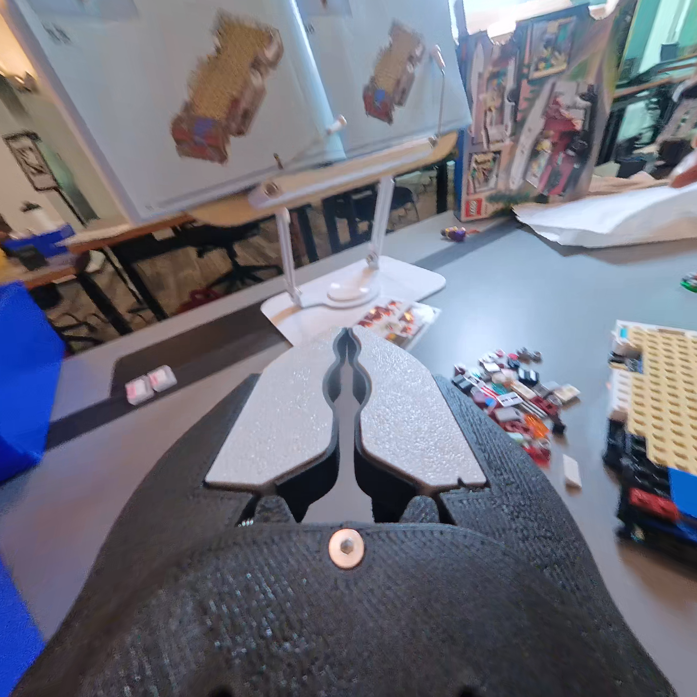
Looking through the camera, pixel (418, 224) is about 24.0 inches away.
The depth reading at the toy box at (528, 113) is 18.4 inches.
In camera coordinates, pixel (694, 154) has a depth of 7.3 inches.
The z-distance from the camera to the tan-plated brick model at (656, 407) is 7.1 inches.
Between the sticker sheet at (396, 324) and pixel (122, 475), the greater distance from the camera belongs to the sticker sheet at (396, 324).
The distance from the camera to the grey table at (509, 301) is 13.1 inches.
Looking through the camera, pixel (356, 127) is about 10.7 inches away.
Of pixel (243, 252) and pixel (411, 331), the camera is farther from pixel (243, 252).
